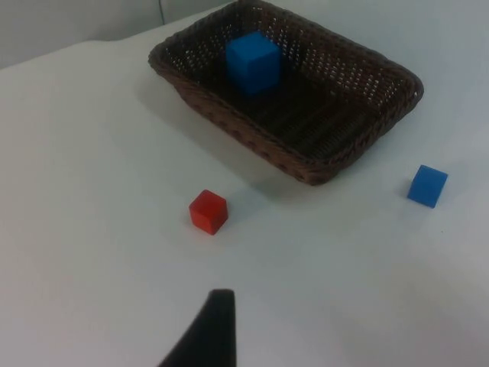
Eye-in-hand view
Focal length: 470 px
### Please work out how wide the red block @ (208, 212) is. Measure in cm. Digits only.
4.1

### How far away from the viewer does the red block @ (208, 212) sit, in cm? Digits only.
46.2

